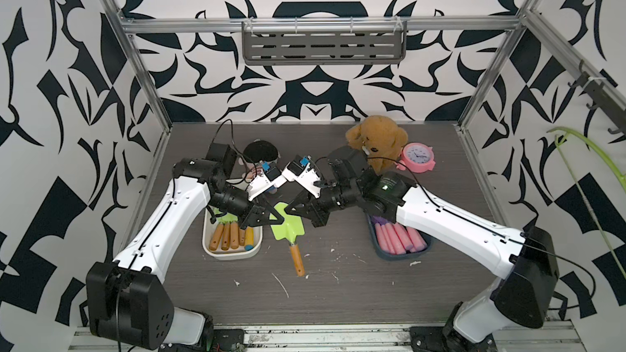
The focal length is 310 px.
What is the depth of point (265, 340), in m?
0.769
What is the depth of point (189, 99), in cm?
119.0
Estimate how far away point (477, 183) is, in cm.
107.7
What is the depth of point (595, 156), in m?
0.676
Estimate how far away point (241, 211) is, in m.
0.665
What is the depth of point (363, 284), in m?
0.853
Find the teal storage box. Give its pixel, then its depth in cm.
(410, 255), 87.3 cm
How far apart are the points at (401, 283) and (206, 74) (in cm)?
91.0
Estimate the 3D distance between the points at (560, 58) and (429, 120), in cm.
51.0
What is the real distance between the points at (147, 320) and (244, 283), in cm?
45.6
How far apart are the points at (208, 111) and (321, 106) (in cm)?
44.1
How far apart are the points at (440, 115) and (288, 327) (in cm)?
95.2
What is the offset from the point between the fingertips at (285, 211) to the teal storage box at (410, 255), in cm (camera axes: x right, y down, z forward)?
33.9, 15.1, 15.5
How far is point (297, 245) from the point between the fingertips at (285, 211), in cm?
9.6
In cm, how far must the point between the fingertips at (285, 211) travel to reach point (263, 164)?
12.5
